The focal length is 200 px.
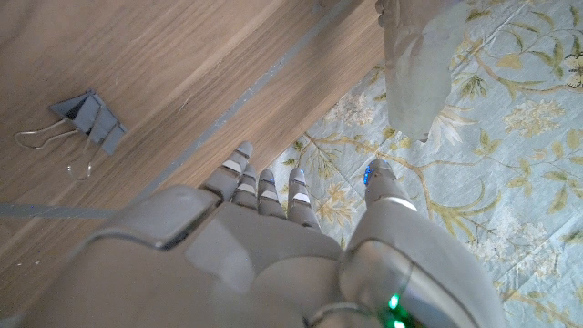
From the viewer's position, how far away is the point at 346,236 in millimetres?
493

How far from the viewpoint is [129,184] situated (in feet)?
0.953

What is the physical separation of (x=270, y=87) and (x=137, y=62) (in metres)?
0.188

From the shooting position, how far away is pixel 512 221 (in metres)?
0.398

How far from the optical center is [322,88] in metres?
0.464

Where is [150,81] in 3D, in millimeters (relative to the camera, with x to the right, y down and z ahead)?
(-154, -88, 216)

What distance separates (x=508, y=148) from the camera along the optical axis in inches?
16.28

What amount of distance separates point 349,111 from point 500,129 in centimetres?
31.6

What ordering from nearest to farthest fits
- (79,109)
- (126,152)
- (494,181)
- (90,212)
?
(79,109)
(126,152)
(90,212)
(494,181)

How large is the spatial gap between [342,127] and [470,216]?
0.331 meters

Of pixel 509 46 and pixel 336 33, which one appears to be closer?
pixel 336 33

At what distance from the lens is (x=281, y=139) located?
1.662 ft

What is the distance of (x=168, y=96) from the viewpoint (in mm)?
239

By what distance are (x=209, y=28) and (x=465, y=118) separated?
524 millimetres

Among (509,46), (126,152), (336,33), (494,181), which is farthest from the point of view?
(509,46)

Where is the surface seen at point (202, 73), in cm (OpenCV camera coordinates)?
(-11.3, -11.0, 24.8)

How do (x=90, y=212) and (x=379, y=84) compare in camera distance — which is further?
(x=379, y=84)

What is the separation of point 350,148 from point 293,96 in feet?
0.666

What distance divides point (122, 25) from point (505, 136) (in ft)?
2.076

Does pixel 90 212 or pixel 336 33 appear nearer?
pixel 90 212

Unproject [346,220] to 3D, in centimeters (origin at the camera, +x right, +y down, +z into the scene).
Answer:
(12.6, 11.2, 49.8)

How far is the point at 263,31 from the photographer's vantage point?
263 millimetres

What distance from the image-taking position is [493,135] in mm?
426
